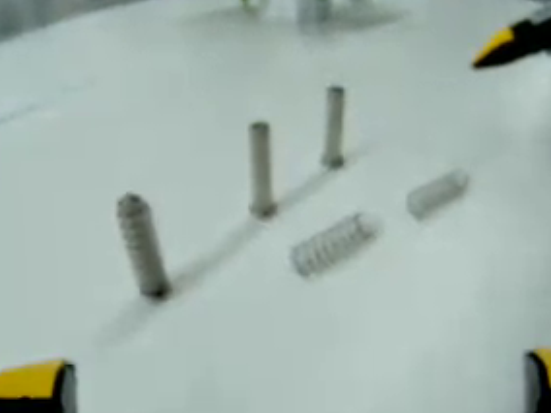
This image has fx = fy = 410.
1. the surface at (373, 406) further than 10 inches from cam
No.
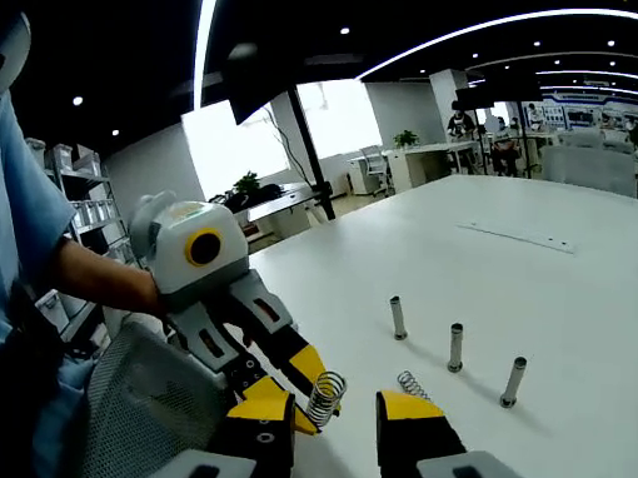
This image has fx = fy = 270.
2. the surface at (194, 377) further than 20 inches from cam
No.
